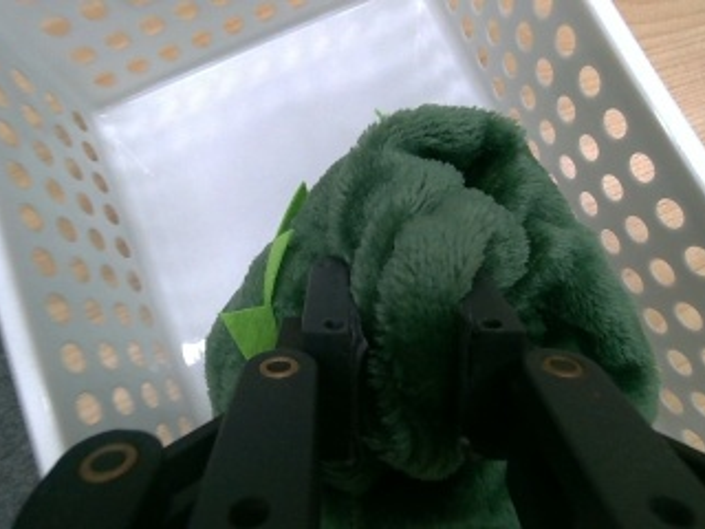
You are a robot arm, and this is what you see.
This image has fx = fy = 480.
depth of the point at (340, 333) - 74 mm
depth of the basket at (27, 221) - 130 mm
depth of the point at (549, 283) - 97 mm
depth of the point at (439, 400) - 84 mm
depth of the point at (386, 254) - 85 mm
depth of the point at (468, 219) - 85 mm
